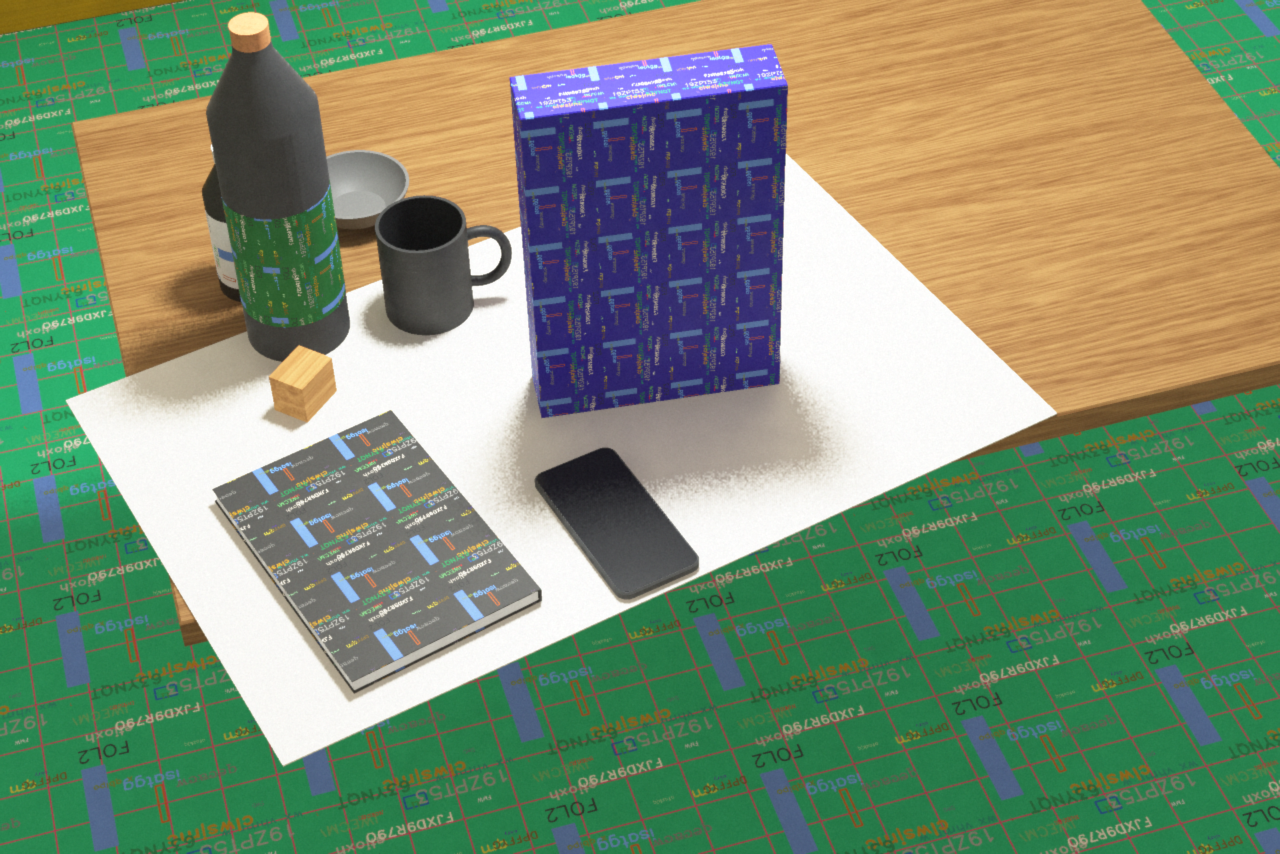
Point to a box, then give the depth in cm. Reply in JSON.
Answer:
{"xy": [652, 227], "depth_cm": 177.4}

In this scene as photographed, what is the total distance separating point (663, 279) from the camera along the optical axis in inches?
71.34

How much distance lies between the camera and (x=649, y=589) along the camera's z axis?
175.1 cm

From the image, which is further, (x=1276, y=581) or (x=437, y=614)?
(x=1276, y=581)

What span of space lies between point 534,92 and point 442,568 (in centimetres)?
36.6

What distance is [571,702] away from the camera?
2569 millimetres

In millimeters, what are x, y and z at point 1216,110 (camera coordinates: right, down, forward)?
(542, -298, 2173)

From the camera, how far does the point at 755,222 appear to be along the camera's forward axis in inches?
70.44

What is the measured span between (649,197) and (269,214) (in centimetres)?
31.3

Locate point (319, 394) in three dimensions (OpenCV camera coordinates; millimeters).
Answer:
(-263, -27, 1897)

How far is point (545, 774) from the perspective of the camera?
2.498m

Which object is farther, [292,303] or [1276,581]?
[1276,581]

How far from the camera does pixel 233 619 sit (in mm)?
1744

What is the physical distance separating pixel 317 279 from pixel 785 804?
2.879 ft

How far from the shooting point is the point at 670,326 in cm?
184.8

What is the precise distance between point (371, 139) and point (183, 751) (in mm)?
764

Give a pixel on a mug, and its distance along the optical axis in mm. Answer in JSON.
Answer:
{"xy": [431, 263], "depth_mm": 1915}

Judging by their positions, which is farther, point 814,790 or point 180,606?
point 814,790

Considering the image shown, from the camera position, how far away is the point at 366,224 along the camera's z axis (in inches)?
80.68
